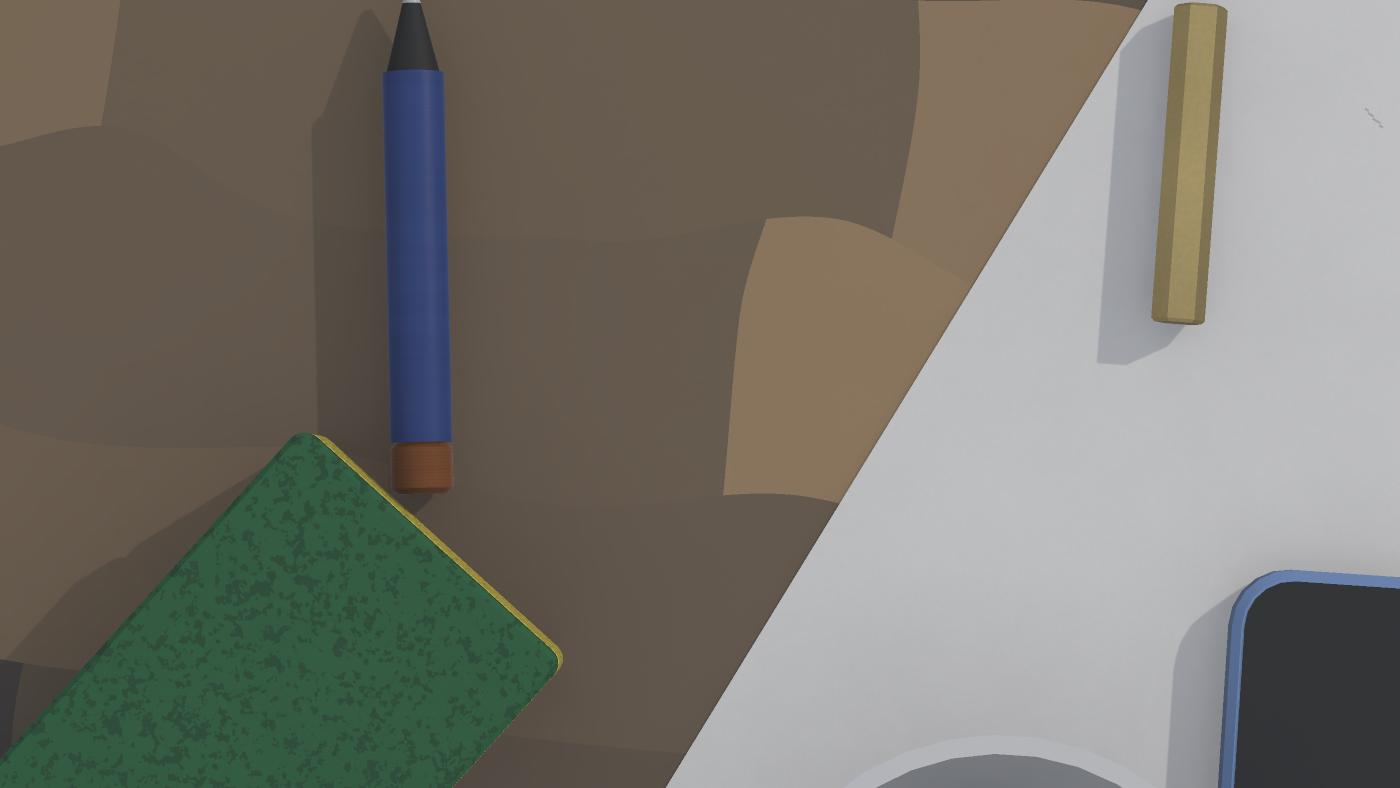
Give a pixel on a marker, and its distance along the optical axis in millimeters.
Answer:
[417, 261], 680 millimeters

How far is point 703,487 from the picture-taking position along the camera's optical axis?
690 mm

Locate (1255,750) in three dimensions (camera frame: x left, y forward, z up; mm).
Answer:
(-99, 679, -63)

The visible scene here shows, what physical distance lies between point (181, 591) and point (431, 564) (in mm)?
44

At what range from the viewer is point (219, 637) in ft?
2.169

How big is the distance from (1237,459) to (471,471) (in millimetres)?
138

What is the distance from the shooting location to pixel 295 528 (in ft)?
2.171

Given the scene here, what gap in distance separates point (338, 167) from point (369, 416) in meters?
0.045

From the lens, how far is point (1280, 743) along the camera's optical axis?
67.9cm

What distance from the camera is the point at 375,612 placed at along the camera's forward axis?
2.170ft

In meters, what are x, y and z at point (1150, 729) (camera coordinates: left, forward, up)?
(-0.081, 0.688, -0.060)

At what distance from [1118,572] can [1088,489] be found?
16 millimetres

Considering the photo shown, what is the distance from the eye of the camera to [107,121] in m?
0.692

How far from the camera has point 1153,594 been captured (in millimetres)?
688

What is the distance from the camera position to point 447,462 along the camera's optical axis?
26.83 inches
